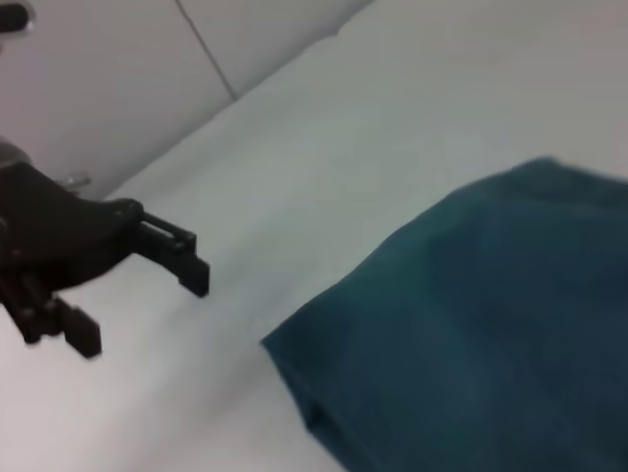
Operator: Between the shirt @ (489, 328) and pixel (187, 267), what's closest to the camera?
Robot: shirt @ (489, 328)
Operator: Camera-to-pixel (147, 188) range? In mm, please. Leave out the unit.
Robot: 760
Operator: In terms of distance from the camera, does pixel (36, 7) exceed pixel (431, 135)? Answer yes or no.
Robot: yes
Operator: Answer this for the image: pixel (357, 129) closer to the camera than pixel (91, 131)? Answer yes or no.
Robot: yes
